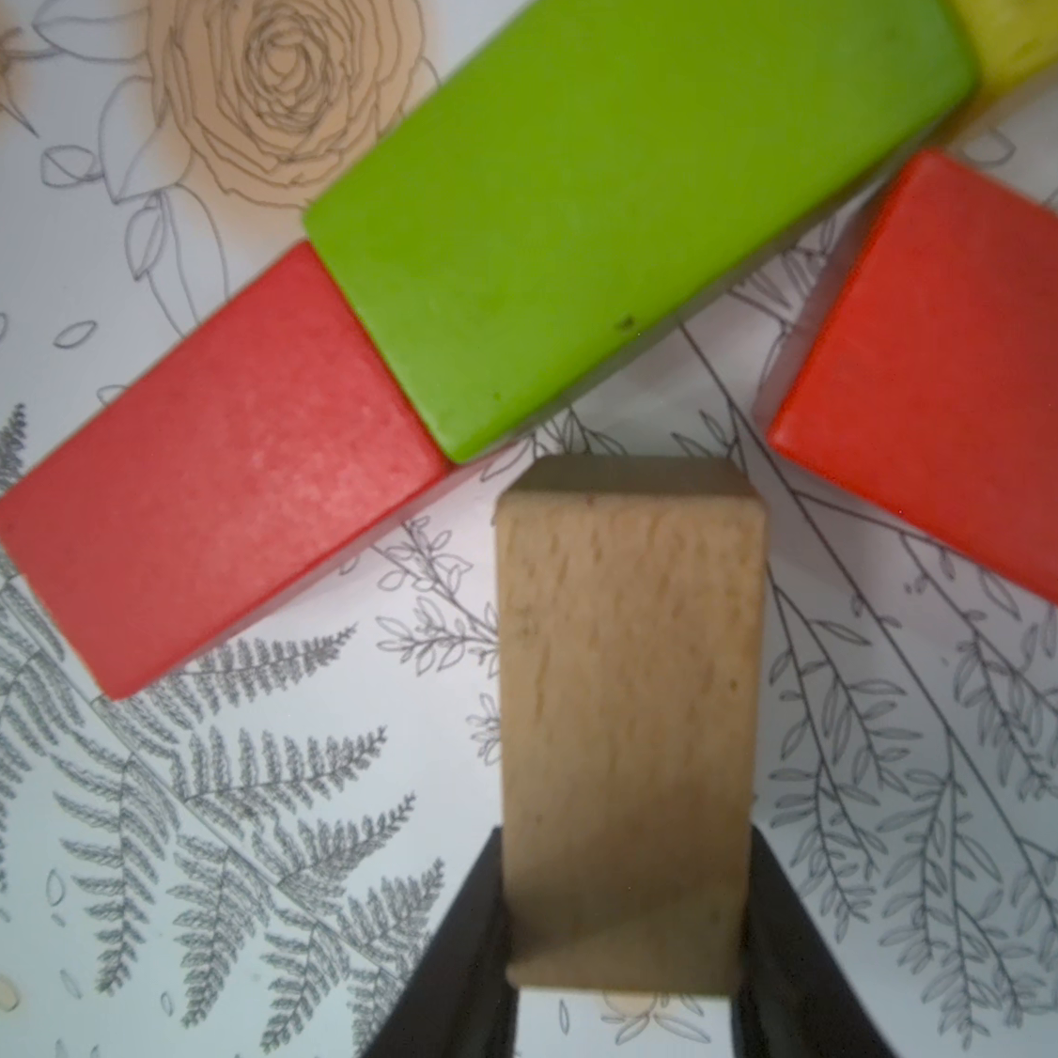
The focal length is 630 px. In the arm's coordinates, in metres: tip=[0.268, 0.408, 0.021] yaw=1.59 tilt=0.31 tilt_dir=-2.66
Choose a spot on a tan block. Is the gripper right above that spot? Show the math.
Tan block: at (626, 675)
Where the gripper would land: (618, 859)
Error right in the picture ≈ 0.004 m
Error up in the picture ≈ 0.038 m
Picture right, in the arm's axes = (cos(yaw), sin(yaw)) = (cos(1.59), sin(1.59)) = (-0.019, 1.000)
Picture up, in the arm's axes = (-sin(yaw), cos(yaw)) = (-1.000, -0.019)
Move = error right * picture right + error up * picture up = 0.004 * (-0.019, 1.000) + 0.038 * (-1.000, -0.019) = (-0.038, 0.003) m
New position = tip + move = (0.268, 0.408) + (-0.038, 0.003) = (0.230, 0.411) m
Distance to move = sqrt((-0.038)^2 + 0.003^2) = 0.038 m
Lined up (within 0.02 m)? 0.038 >= 0.02, so no
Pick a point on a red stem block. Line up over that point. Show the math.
Red stem block: at (222, 477)
Where the gripper would land: (618, 859)
Error right in the picture ≈ -0.041 m
Error up in the picture ≈ 0.056 m
Picture right, in the arm's axes = (cos(yaw), sin(yaw)) = (cos(1.59), sin(1.59)) = (-0.019, 1.000)
Picture up, in the arm's axes = (-sin(yaw), cos(yaw)) = (-1.000, -0.019)
Move = error right * picture right + error up * picture up = -0.041 * (-0.019, 1.000) + 0.056 * (-1.000, -0.019) = (-0.055, -0.042) m
New position = tip + move = (0.268, 0.408) + (-0.055, -0.042) = (0.213, 0.366) m
Distance to move = sqrt((-0.055)^2 + (-0.042)^2) = 0.069 m
Lined up to begin with (within 0.02 m)? 0.069 >= 0.02, so no
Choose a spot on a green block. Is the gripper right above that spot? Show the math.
Green block: at (632, 177)
Where the gripper would land: (618, 859)
Error right in the picture ≈ 0.004 m
Error up in the picture ≈ 0.083 m
Picture right, in the arm's axes = (cos(yaw), sin(yaw)) = (cos(1.59), sin(1.59)) = (-0.019, 1.000)
Picture up, in the arm's axes = (-sin(yaw), cos(yaw)) = (-1.000, -0.019)
Move = error right * picture right + error up * picture up = 0.004 * (-0.019, 1.000) + 0.083 * (-1.000, -0.019) = (-0.083, 0.002) m
New position = tip + move = (0.268, 0.408) + (-0.083, 0.002) = (0.185, 0.410) m
Distance to move = sqrt((-0.083)^2 + 0.002^2) = 0.083 m
Lined up (within 0.02 m)? 0.083 >= 0.02, so no
